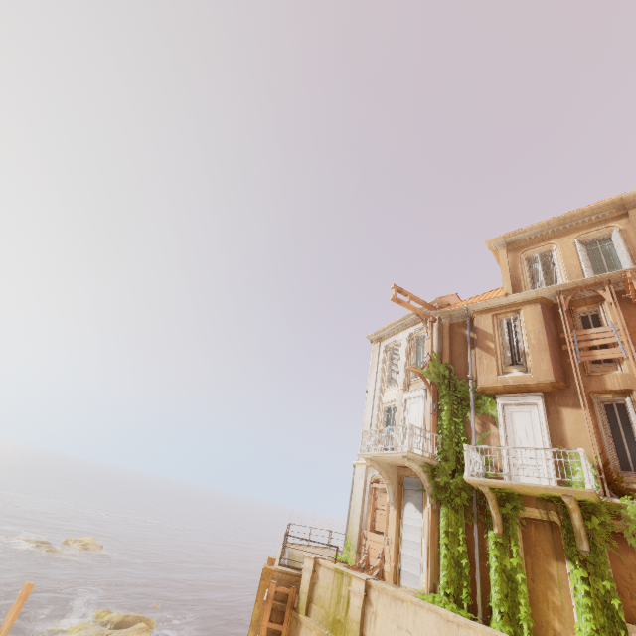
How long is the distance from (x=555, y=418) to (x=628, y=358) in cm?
333

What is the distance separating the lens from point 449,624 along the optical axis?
23.5ft

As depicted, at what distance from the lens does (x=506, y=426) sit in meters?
12.8

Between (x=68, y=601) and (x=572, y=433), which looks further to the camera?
(x=68, y=601)

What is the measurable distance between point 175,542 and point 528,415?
74022mm

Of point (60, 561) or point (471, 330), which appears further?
point (60, 561)

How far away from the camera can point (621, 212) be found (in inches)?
555

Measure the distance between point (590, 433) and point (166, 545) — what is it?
70920 mm

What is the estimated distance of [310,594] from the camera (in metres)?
10.4

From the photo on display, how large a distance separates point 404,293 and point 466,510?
9.98 metres

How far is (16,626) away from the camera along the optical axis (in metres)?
22.1

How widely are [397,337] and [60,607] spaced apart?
35086 mm

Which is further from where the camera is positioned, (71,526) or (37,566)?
(71,526)

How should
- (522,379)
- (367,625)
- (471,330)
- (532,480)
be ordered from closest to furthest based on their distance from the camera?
1. (367,625)
2. (532,480)
3. (522,379)
4. (471,330)

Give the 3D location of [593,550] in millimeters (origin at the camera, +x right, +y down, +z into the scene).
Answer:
(8265, 6955, 9531)

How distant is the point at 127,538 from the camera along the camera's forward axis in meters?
56.7

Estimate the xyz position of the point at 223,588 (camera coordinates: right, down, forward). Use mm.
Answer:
(-12161, 34701, 40750)

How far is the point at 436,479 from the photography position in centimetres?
1312

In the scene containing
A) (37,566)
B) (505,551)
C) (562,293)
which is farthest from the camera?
(37,566)

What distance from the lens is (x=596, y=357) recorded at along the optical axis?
12.1 metres

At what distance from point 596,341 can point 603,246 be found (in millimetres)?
4996

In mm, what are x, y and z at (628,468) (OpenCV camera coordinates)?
(10246, 4967, 10492)

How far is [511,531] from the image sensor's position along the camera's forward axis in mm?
10961
